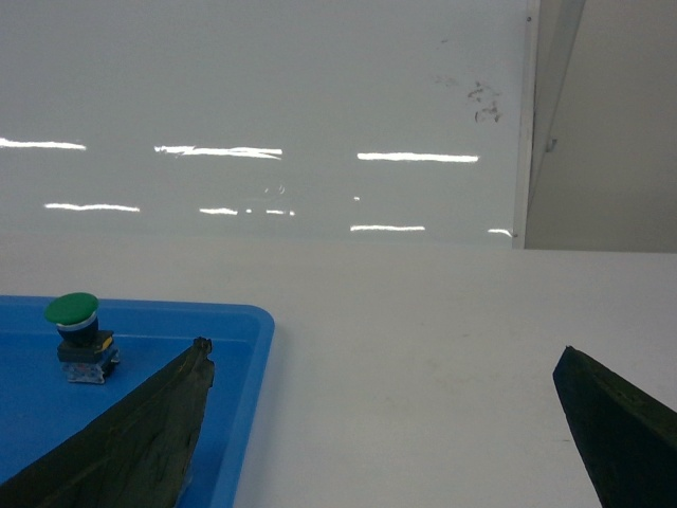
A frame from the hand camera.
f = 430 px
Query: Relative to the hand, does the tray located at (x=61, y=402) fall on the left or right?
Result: left
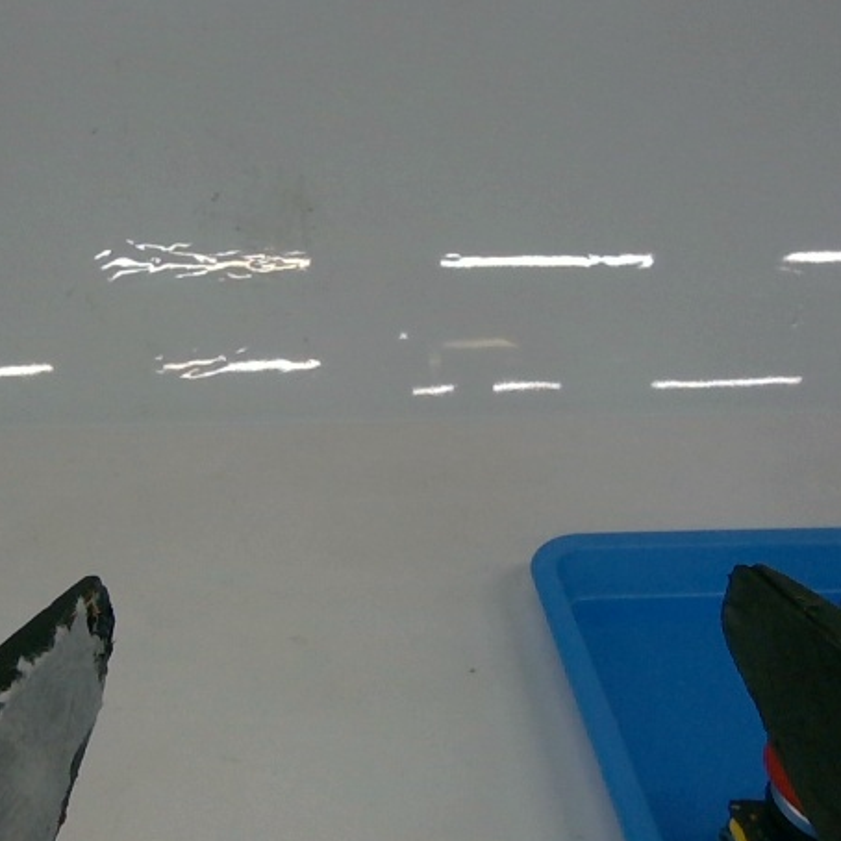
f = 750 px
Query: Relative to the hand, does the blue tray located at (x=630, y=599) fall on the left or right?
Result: right
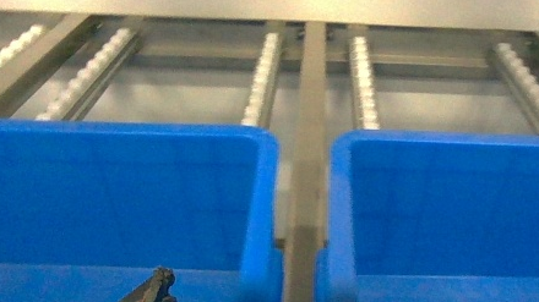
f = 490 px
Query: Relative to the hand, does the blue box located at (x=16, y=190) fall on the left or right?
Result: left
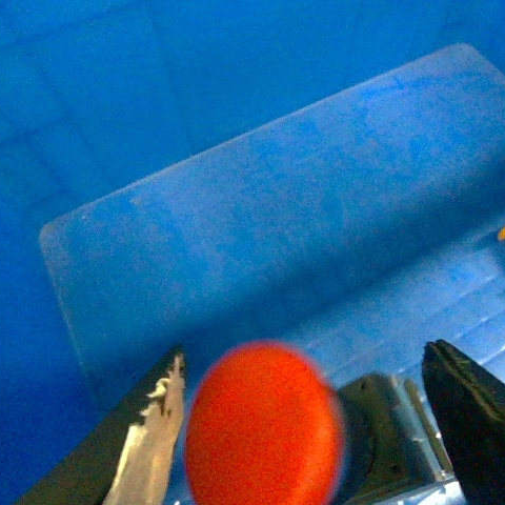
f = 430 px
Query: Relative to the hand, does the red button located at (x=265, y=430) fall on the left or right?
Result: left
